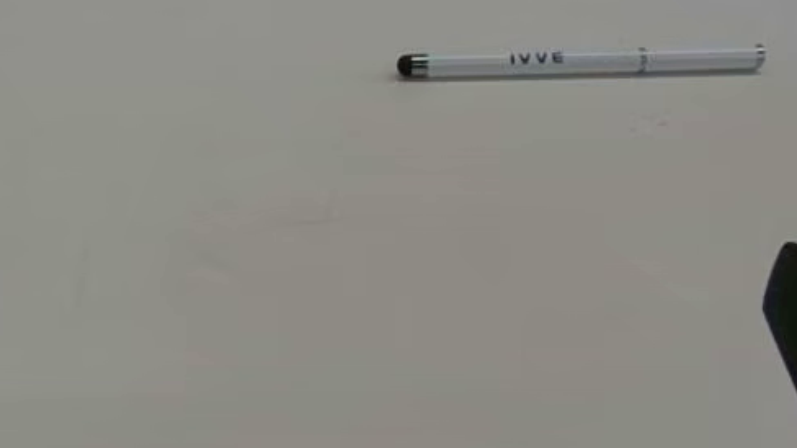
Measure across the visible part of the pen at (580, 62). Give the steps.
True size ≈ 14.3 cm
Edges: (397, 68), (764, 57)
Size in the image = sqrt((764 - 397)^2 + (68 - 57)^2) = 367 px
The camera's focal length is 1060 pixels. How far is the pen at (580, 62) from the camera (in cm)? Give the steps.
Distance = focal length * true size / size in the image = 1060 * 14.3 / 367 = 41.3 cm
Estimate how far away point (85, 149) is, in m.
0.368
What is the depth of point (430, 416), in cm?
26.9
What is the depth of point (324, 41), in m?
0.427
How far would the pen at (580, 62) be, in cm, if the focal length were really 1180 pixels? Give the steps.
Distance = focal length * true size / size in the image = 1180 * 14.3 / 367 = 46.0 cm
